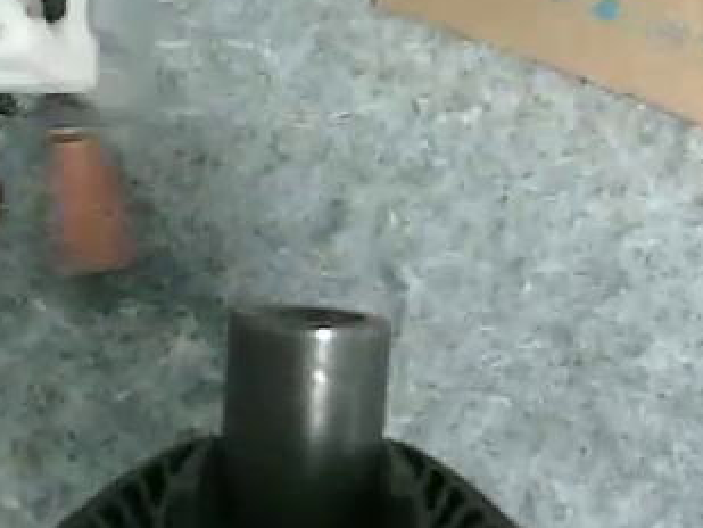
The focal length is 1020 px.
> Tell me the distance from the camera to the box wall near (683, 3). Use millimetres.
190 mm
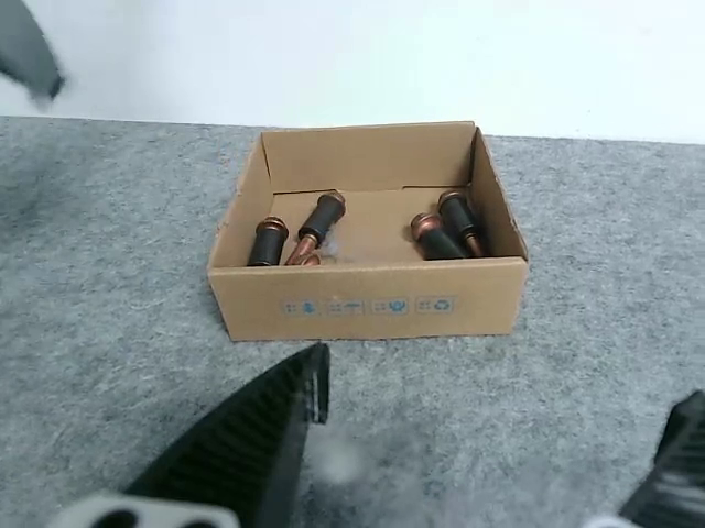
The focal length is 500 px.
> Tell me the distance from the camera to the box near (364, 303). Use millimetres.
248 mm
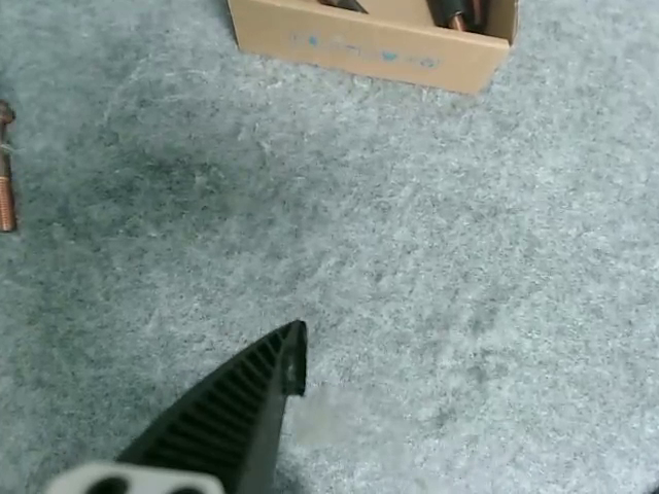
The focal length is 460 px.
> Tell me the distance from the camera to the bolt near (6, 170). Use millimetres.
258 mm
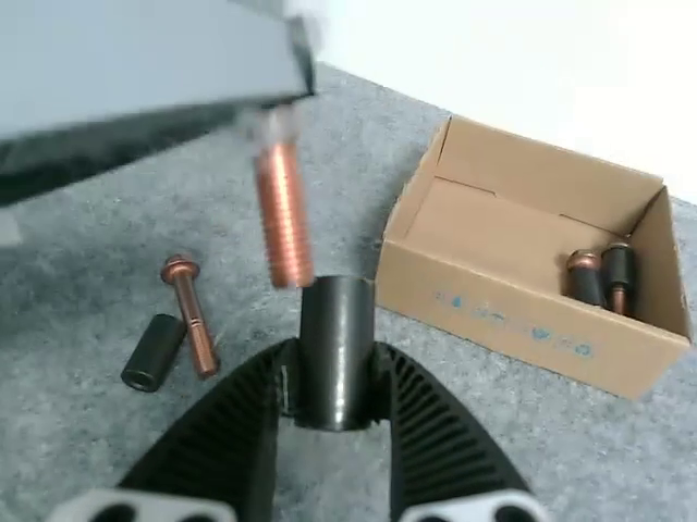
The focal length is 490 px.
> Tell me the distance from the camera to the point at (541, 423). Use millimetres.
244 mm
